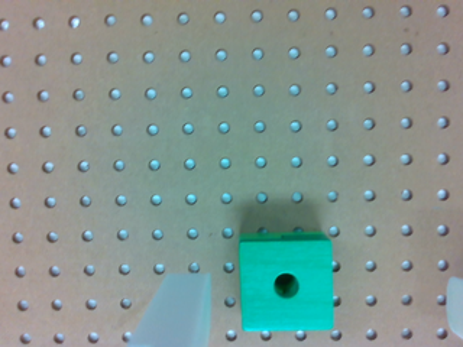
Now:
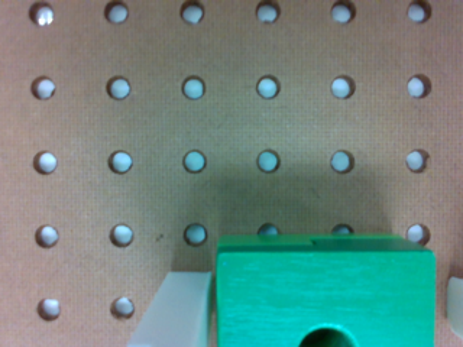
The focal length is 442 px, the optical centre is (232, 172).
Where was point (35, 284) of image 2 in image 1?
[152, 257]
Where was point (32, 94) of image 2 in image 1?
[149, 168]
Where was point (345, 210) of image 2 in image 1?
[298, 220]
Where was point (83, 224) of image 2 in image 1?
[174, 229]
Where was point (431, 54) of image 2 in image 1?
[339, 145]
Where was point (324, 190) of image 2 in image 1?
[289, 211]
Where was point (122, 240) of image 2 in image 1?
[192, 236]
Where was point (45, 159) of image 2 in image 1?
[155, 198]
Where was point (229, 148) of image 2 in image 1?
[243, 191]
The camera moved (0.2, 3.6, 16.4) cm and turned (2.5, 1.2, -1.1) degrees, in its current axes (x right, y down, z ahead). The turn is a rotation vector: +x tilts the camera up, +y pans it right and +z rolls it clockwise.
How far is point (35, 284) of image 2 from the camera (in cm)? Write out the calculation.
Match in image 1: (152, 257)
Lens distortion: small
Corrected for the turn = (152, 257) rotated by (-2.5, -1.2, 1.1) degrees = (140, 276)
Shift in x = 140 - 35 = 105 px
Pixels from centre = 140 - 232 = -92 px
Depth = (focal length × move right - pixels from centre × move ahead) / shift = (442 × 0.2 - (-92) × 16.4) / 105 = (88.4 - (-1508.8)) / 105 = 1597.2 / 105 = 15.2 cm
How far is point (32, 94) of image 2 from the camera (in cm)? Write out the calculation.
Match in image 1: (149, 168)
Lens distortion: small
Corrected for the turn = (149, 168) rotated by (-2.5, -1.2, 1.1) degrees = (139, 186)
Shift in x = 139 - 32 = 107 px
Pixels from centre = 139 - 232 = -93 px
Depth = (focal length × move right - pixels from centre × move ahead) / shift = (442 × 0.2 - (-93) × 16.4) / 107 = (88.4 - (-1525.2)) / 107 = 1613.6 / 107 = 15.1 cm
